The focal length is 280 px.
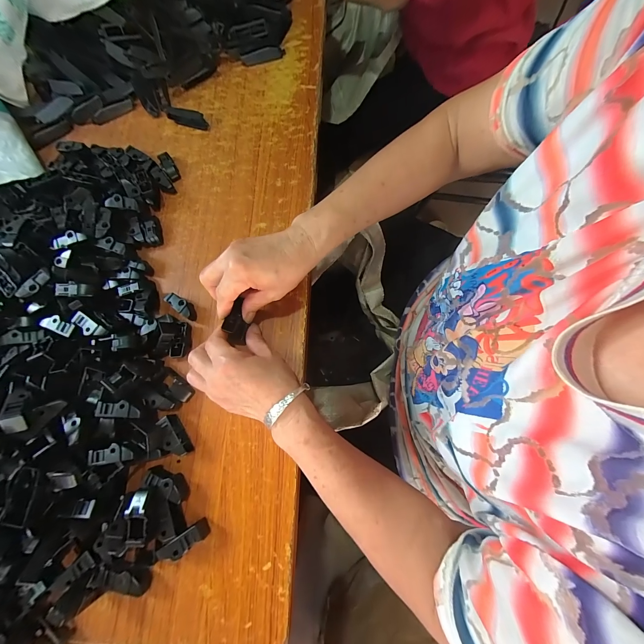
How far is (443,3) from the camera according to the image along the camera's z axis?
41.8 centimetres

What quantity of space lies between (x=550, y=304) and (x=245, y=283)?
256 mm

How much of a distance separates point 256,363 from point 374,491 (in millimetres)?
169

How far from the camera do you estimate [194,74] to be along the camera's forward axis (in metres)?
0.45

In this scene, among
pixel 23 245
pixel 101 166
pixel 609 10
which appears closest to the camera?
pixel 609 10

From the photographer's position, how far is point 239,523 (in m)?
0.31

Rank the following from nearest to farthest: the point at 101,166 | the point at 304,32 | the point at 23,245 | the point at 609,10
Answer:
the point at 609,10 < the point at 23,245 < the point at 101,166 < the point at 304,32

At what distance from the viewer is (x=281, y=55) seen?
0.46 meters

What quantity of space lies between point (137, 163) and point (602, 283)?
1.850ft

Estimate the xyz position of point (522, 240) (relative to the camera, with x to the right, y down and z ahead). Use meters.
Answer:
(0.168, -0.068, 0.231)

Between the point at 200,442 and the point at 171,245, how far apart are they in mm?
272

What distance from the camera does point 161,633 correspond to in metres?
0.28

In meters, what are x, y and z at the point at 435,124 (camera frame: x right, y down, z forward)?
(0.121, -0.212, 0.296)

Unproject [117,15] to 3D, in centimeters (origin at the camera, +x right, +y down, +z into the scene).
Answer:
(-30.8, -46.2, 41.6)

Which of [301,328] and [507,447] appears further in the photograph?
[301,328]

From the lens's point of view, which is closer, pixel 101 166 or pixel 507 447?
pixel 507 447

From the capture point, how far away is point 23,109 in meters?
0.46

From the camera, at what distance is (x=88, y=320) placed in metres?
0.34

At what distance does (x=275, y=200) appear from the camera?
15.94 inches

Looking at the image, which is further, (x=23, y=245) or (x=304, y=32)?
(x=304, y=32)

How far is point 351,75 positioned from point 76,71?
1.677 ft

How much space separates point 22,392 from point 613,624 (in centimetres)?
47.3

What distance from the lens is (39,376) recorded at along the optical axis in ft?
0.99
